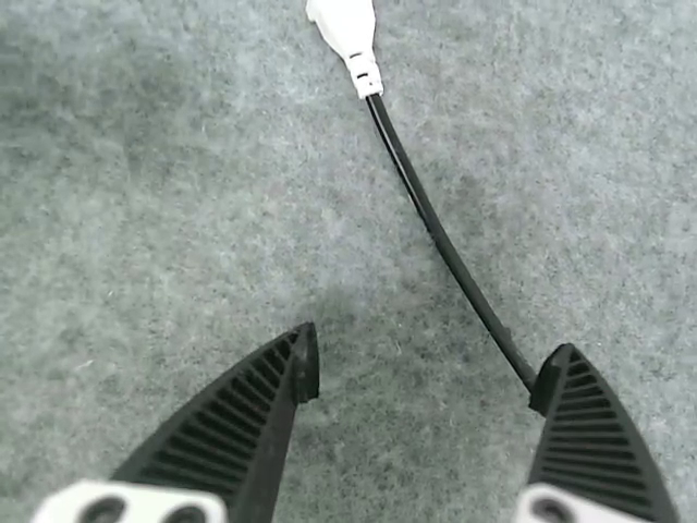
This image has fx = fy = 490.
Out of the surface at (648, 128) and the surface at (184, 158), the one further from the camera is the surface at (648, 128).
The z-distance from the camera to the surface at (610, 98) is 210 mm.
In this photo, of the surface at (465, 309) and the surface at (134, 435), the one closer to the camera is the surface at (134, 435).
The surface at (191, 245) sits 151 mm from the camera.
